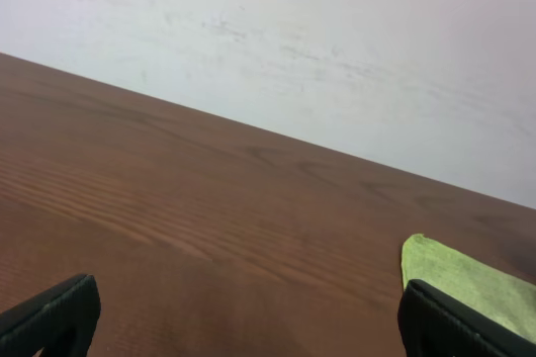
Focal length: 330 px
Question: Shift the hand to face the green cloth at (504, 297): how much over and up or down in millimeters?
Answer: right: 303 millimetres, then down: 224 millimetres

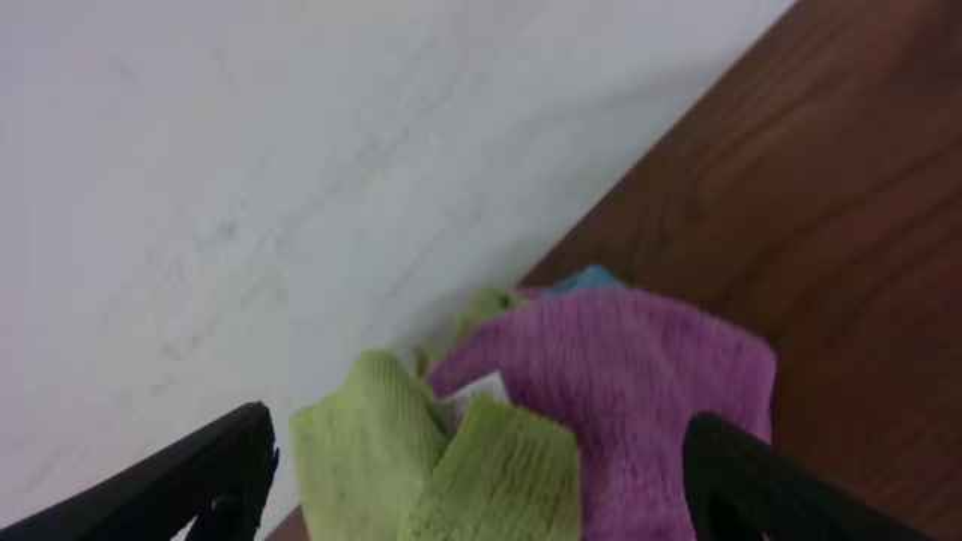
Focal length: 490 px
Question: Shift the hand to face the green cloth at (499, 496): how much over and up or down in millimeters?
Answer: right: 7 millimetres, then down: 47 millimetres

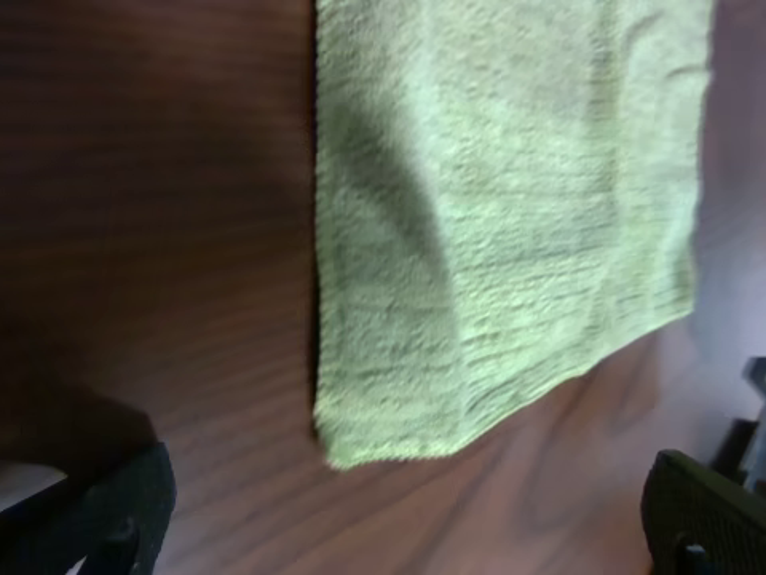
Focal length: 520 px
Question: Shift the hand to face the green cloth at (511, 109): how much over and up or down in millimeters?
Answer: right: 35 millimetres, then up: 51 millimetres

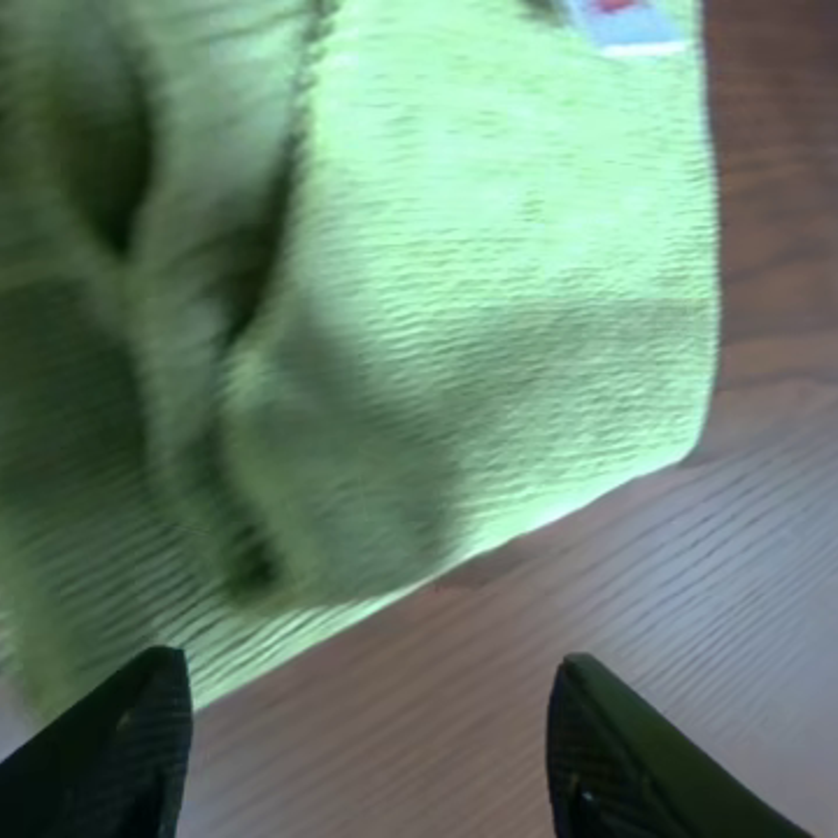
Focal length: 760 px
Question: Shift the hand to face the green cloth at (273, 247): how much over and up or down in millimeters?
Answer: left: 12 millimetres, then up: 46 millimetres

